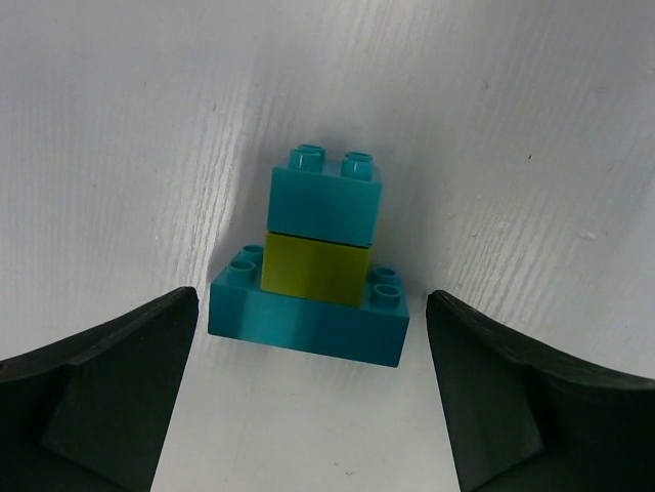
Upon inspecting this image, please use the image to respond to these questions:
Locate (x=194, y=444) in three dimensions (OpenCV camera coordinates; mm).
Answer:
(-61, 91, 188)

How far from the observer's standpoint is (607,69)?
12.2cm

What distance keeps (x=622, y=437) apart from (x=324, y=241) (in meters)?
0.08

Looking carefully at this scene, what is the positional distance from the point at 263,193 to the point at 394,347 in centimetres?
7.0

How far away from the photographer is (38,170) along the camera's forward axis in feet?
0.49

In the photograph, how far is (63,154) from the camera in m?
0.15

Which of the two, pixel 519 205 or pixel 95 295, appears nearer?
pixel 519 205

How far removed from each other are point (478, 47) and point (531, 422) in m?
0.11

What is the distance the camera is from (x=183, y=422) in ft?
0.60

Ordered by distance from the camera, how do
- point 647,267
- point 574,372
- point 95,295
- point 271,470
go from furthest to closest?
point 271,470 > point 95,295 > point 647,267 > point 574,372

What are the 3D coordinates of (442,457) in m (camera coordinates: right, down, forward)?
(0.053, 0.092, 0.178)

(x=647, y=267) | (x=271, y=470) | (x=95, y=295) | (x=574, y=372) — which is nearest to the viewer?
(x=574, y=372)

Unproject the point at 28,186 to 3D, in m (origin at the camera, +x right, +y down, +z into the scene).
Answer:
(-0.114, -0.025, 0.152)

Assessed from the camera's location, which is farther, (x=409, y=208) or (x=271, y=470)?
(x=271, y=470)

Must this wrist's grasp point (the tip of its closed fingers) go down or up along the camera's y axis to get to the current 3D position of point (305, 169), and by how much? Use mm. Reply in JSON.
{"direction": "up", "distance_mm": 40}

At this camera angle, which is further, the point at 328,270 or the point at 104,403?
the point at 328,270

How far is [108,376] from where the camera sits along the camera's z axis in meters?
0.09

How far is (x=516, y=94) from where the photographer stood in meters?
0.13

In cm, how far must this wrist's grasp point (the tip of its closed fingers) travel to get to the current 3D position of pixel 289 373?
4.1

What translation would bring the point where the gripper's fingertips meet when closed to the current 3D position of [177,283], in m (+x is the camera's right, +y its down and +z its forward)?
(-0.053, -0.004, 0.011)

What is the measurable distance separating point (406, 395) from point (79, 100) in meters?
0.17

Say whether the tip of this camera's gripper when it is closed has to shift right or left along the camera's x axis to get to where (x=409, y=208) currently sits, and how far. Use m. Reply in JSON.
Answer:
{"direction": "right", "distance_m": 0.036}

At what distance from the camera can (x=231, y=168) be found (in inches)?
5.62

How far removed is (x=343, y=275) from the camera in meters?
0.12

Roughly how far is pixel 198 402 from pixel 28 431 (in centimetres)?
12.0

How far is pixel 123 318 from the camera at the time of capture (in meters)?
0.11
